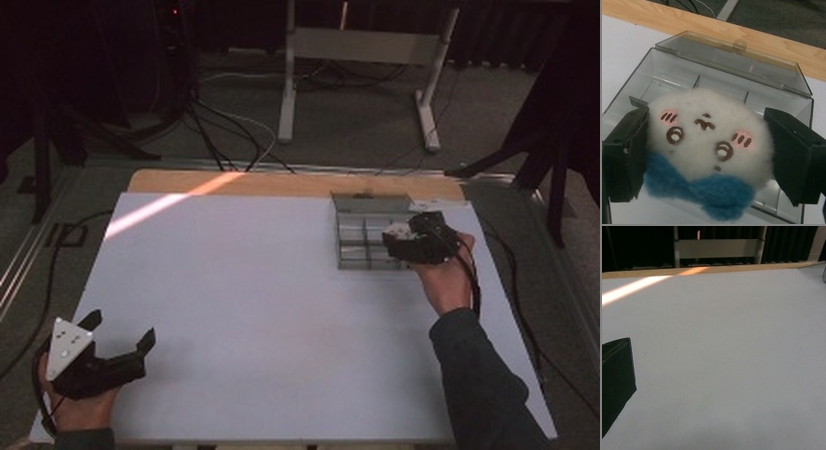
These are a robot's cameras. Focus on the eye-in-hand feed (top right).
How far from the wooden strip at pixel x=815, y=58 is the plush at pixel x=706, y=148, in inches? ~13.6 in
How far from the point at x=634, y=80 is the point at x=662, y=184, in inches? ~6.4 in
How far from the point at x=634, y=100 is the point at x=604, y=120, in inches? ~1.7 in
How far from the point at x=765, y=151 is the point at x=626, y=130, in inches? ~2.0 in
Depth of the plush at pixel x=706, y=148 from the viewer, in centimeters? ~7.1 cm
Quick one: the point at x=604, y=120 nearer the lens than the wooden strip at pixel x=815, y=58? yes
